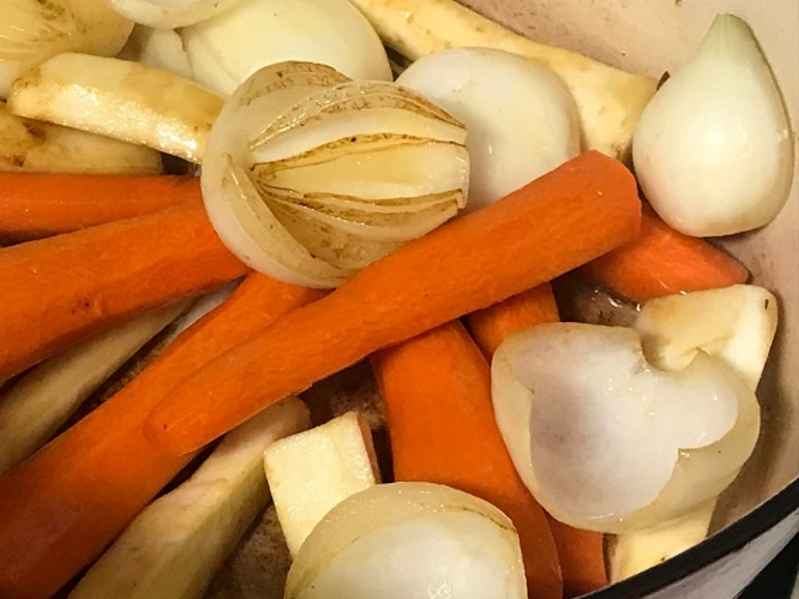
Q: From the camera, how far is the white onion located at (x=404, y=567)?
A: 394 millimetres
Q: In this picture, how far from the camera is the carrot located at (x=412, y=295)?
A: 458 millimetres
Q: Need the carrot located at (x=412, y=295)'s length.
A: 142 millimetres
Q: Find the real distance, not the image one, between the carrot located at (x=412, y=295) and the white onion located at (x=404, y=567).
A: 90 millimetres
